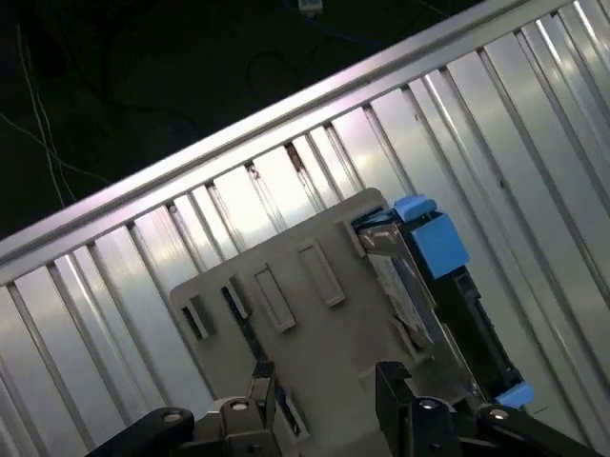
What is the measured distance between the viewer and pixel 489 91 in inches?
13.67

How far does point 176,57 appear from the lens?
117.4cm

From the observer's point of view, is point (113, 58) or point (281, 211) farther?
point (113, 58)

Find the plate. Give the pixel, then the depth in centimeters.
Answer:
[296, 287], 32.9 centimeters

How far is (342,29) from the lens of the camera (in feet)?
3.880

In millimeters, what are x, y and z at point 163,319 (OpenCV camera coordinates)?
(-124, 77, 336)

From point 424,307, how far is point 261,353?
16.3cm

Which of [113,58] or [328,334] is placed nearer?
[328,334]

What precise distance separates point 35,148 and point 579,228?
54.76 inches

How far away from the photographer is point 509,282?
0.343 metres

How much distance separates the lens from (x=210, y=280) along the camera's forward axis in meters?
0.330

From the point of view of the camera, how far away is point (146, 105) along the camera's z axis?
46.17 inches

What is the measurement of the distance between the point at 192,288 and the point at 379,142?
212 mm

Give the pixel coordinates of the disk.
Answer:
(396, 287)

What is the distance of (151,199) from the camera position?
33.9 cm

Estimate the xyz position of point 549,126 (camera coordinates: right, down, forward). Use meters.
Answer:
(0.229, -0.099, 0.347)

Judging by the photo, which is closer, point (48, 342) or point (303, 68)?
point (48, 342)

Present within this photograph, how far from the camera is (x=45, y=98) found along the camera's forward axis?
3.835 feet

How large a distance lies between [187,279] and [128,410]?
128mm
